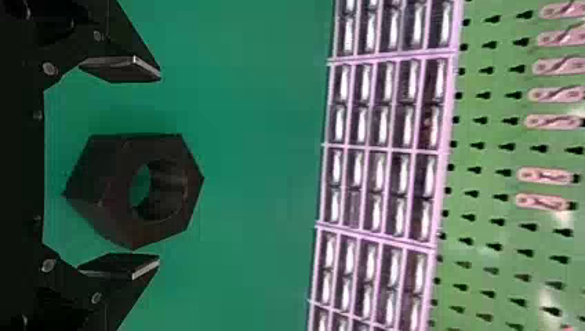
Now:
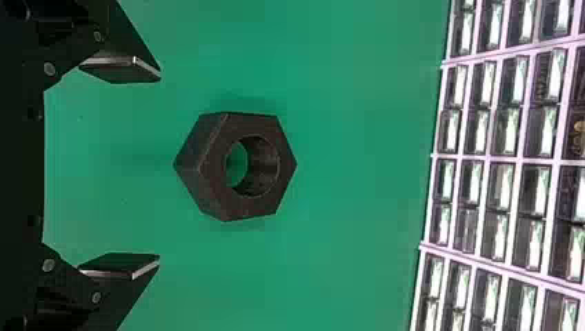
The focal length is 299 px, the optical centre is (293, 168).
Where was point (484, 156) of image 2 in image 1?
[365, 146]
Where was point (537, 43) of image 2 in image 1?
[400, 52]
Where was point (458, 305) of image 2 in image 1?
[347, 271]
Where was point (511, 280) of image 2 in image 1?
[384, 246]
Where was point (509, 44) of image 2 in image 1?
[381, 50]
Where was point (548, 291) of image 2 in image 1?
[408, 251]
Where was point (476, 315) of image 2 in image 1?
[360, 276]
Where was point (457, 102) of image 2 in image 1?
[343, 98]
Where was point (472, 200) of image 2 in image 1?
[356, 183]
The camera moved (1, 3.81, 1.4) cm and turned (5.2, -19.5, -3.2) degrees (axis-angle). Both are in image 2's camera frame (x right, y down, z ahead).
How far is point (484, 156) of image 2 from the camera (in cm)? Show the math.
Match in image 1: (365, 146)
Lens distortion: small
Without the rotation = (365, 146) rotated by (-5.2, 19.5, 3.2) degrees = (488, 180)
Parallax in y = 180 - 156 = 24 px
Pixels from centre = 180 - 168 = 12 px
Depth = (focal length × move down - pixels from centre × move ahead) / parallax = (299 × 3.81 - 12 × 1.4) / 24 = (1139.19 - 16.8) / 24 = 1122.39 / 24 = 46.8 cm
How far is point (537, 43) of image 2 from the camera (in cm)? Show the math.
Match in image 1: (400, 52)
Lens distortion: small
Without the rotation = (400, 52) rotated by (-5.2, 19.5, 3.2) degrees = (538, 72)
Parallax in y = 72 - 43 = 29 px
Pixels from centre = 72 - 168 = -96 px
Depth = (focal length × move down - pixels from centre × move ahead) / parallax = (299 × 3.81 - (-96) × 1.4) / 29 = (1139.19 - (-134.4)) / 29 = 1273.59 / 29 = 43.9 cm
